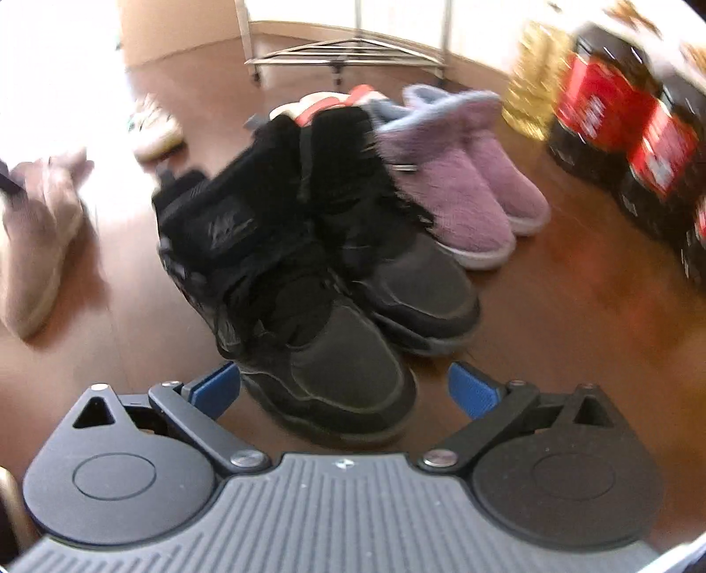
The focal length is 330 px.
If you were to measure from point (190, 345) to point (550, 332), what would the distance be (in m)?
0.361

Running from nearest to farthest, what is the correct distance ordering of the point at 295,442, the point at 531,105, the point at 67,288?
1. the point at 295,442
2. the point at 67,288
3. the point at 531,105

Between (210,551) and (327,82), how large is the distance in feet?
2.664

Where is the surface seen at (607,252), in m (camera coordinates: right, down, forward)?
(0.353, -0.051, 0.347)

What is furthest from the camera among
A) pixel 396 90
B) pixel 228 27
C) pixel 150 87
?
pixel 228 27

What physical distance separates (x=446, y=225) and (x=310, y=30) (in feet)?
3.752

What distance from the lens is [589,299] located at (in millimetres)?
308

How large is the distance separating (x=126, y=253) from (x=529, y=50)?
0.733 meters

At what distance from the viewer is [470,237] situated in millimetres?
303

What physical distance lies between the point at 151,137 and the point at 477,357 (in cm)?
61.3

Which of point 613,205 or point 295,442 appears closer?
point 295,442

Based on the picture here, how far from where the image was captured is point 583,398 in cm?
7.1

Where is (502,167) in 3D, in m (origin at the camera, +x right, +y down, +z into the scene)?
(0.166, -0.132, 0.313)

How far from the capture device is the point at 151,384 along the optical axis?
27.3 centimetres

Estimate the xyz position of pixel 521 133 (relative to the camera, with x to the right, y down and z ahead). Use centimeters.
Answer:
(32.6, -29.7, 51.6)

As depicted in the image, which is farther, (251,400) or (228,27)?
(228,27)

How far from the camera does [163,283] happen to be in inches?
13.44

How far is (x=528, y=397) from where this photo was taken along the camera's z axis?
0.077m

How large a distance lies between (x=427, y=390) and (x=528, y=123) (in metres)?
0.538

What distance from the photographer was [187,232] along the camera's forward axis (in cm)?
18.0

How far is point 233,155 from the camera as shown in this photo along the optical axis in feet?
1.587

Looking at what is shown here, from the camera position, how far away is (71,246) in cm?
39.2

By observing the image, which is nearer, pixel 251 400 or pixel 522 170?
pixel 251 400
